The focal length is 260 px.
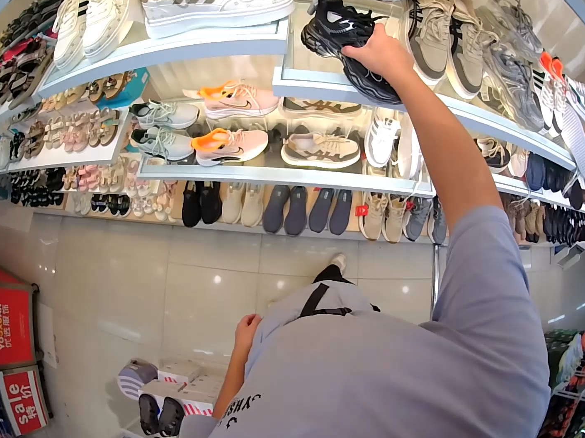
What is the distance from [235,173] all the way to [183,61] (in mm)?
516

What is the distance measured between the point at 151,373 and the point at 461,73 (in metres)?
2.023

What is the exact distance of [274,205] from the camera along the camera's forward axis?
4.025 feet

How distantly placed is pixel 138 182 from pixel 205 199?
0.356 m

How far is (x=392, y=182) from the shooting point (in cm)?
84.8

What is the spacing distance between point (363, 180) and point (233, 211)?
0.664 meters

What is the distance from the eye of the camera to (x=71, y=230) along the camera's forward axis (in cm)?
164.6

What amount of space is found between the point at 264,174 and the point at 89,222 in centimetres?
160.2

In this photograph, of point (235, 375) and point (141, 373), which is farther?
point (141, 373)

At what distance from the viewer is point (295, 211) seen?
1247 mm

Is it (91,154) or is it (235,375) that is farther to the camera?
(91,154)

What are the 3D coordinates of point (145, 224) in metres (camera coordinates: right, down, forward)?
(-0.963, 0.038, 1.476)

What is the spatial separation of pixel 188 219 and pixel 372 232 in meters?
0.930

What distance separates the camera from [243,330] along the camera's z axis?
0.583m

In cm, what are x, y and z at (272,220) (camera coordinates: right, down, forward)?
(-9.3, 0.7, 119.3)

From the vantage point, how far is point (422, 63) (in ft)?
1.320

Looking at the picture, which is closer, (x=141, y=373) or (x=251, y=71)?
(x=251, y=71)

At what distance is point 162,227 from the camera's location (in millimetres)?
1482

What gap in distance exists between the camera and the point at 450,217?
267mm

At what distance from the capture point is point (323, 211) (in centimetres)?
122.9

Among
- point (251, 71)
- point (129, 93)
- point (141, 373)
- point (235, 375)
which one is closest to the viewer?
point (235, 375)

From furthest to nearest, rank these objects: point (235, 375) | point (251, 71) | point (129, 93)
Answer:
point (251, 71)
point (129, 93)
point (235, 375)

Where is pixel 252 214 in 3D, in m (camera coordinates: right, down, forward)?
(-0.196, -0.022, 1.229)
